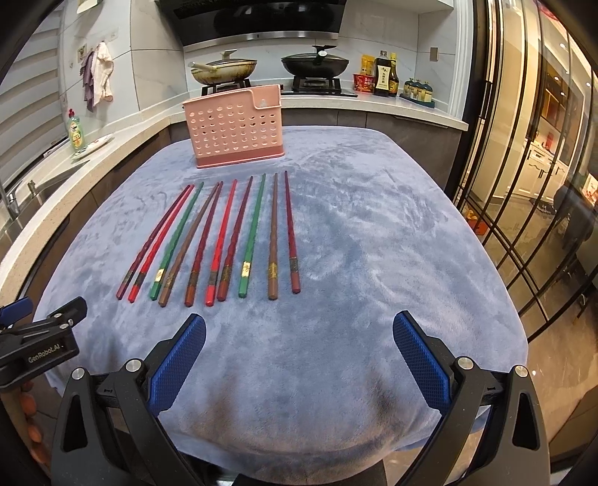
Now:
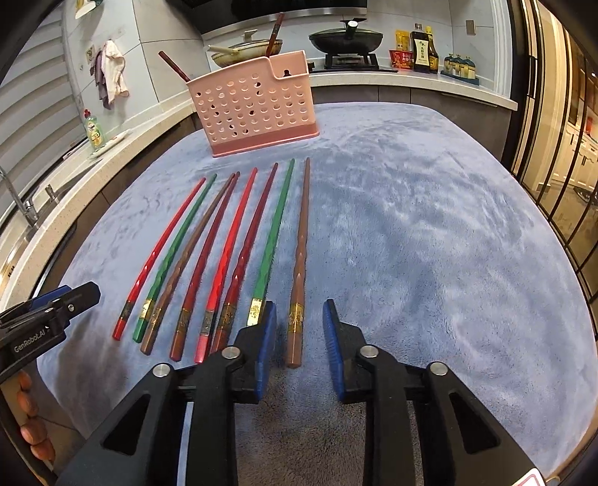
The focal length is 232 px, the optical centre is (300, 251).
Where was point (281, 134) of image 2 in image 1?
[255, 152]
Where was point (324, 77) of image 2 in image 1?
[292, 100]
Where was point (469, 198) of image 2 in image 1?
[394, 202]
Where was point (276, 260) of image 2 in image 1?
[257, 240]
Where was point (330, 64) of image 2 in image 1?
[297, 86]
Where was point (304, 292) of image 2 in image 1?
[276, 257]
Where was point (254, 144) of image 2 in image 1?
[233, 159]
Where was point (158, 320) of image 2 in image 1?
[171, 281]
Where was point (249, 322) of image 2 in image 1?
[243, 275]
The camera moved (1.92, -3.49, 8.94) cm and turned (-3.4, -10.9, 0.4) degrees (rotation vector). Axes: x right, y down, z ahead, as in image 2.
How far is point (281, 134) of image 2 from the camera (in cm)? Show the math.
Same point in image 1: (255, 152)
Lens distortion: too large to triangulate
Depth by eye: about 32.9 cm
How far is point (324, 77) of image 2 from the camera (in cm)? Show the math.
Same point in image 1: (292, 100)
Lens distortion: too large to triangulate
Depth by eye: about 59.4 cm
